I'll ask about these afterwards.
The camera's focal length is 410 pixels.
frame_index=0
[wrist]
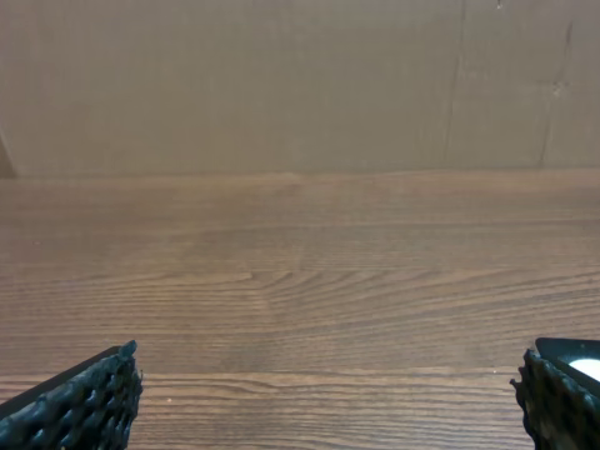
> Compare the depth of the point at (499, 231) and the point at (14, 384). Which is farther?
The point at (499, 231).
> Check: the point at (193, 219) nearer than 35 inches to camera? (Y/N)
Y.
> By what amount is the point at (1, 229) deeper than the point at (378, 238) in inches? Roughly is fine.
3 inches.
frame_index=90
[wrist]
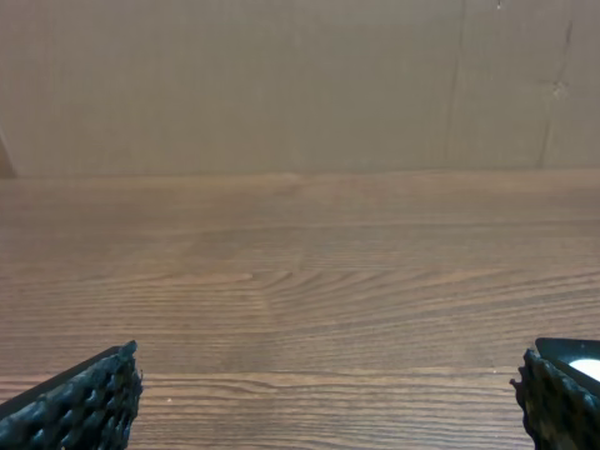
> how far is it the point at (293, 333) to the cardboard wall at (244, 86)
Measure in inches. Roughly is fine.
15 inches.
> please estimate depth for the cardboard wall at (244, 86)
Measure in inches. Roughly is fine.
23 inches.
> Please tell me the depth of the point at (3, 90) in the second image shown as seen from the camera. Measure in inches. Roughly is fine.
24 inches.
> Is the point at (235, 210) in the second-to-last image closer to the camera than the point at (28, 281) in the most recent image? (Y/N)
N.
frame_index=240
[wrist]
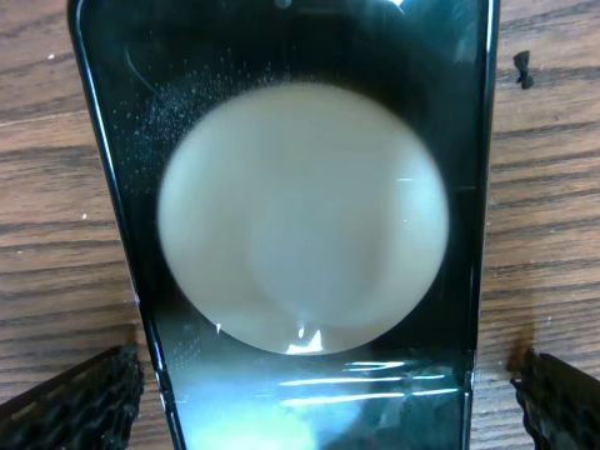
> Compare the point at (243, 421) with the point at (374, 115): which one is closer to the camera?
The point at (374, 115).
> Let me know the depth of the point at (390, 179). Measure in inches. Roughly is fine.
3 inches.
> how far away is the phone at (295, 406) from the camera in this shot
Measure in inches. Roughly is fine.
4 inches.
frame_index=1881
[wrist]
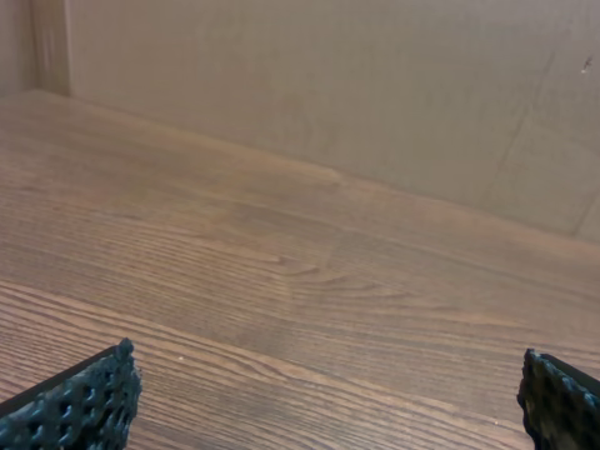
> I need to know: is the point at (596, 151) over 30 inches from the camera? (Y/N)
N.
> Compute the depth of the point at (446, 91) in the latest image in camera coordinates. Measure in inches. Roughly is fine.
21 inches.
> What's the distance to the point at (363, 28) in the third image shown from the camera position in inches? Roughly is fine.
3 inches.
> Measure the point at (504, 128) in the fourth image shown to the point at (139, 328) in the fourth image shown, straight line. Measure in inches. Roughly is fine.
20 inches.
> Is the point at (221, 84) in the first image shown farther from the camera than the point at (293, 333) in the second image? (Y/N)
Y.
